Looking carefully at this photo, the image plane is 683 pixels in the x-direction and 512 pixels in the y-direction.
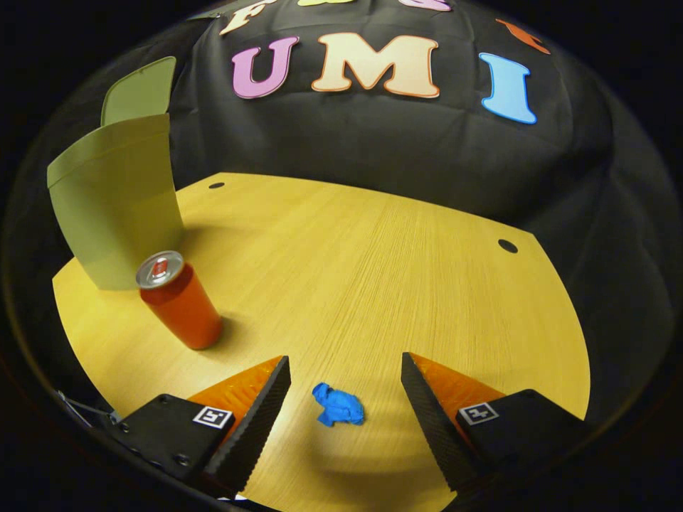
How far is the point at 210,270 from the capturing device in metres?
0.266

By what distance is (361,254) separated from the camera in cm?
31.0

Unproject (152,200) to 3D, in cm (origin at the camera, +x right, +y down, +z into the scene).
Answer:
(-25.4, -9.4, 23.3)

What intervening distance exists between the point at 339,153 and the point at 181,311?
1.833 ft

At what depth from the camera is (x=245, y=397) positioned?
84 mm

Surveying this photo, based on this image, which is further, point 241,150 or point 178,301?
point 241,150

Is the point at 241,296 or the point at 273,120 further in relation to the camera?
the point at 273,120

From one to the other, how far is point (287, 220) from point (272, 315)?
0.213 meters

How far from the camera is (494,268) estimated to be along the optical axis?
31.0 cm

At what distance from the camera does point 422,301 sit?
9.61 inches

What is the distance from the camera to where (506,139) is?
37.6cm

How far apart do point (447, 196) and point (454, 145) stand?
0.503 feet

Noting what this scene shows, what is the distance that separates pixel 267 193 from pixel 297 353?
1.354ft

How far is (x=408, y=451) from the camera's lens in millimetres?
108

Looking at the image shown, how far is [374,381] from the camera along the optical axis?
0.540ft

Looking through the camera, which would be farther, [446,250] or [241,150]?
[241,150]

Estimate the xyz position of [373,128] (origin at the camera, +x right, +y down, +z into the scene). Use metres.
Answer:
(0.075, -0.353, 0.488)

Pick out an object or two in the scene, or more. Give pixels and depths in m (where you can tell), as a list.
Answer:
- small blue crumpled paper (337, 407): 0.140 m
- wooden table (374, 270): 0.285 m
- bin (111, 206)
- red pop can (181, 302): 0.137 m
